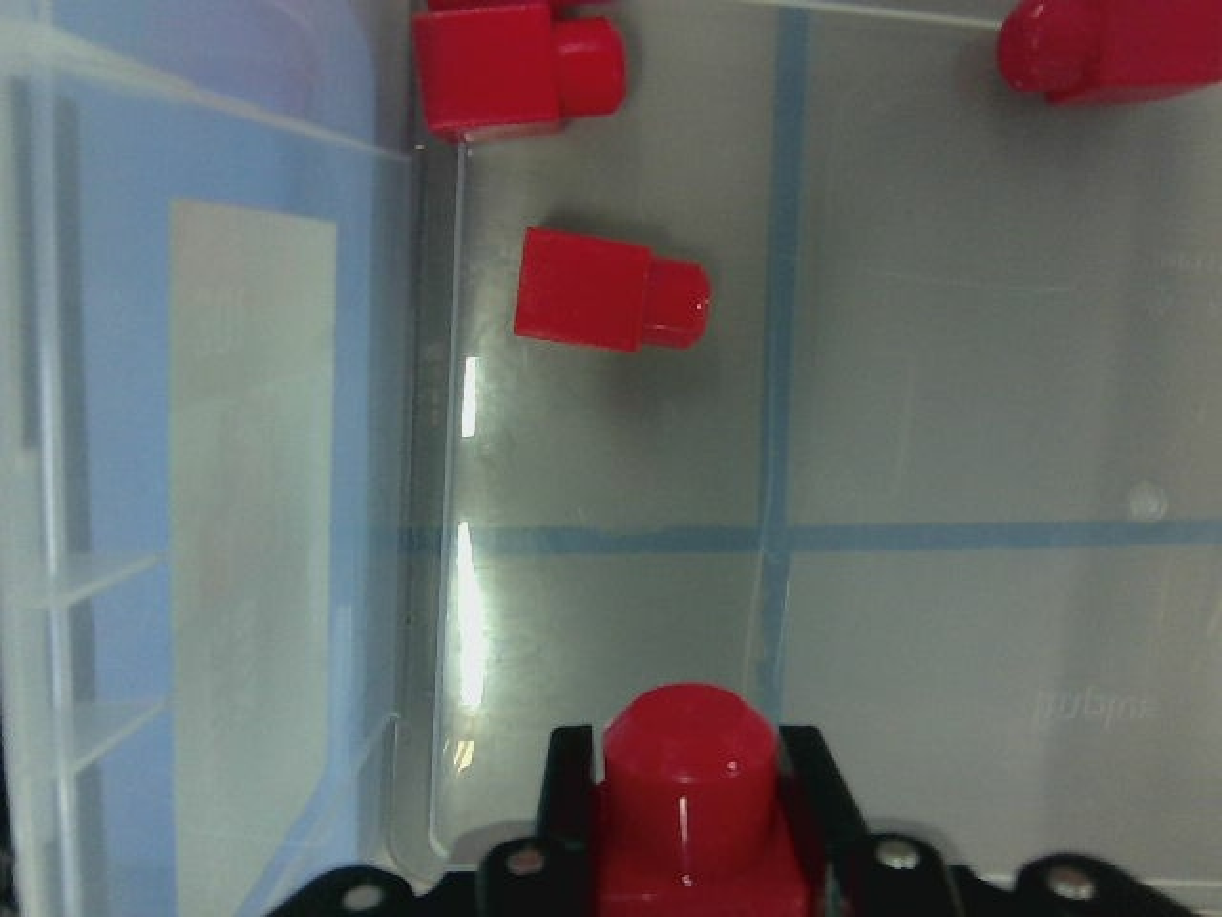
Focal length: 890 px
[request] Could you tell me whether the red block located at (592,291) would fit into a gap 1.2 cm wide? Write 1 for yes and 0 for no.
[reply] 0
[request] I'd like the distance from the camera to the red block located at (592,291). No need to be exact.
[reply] ~25 cm
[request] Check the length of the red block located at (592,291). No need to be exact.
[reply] ~5 cm
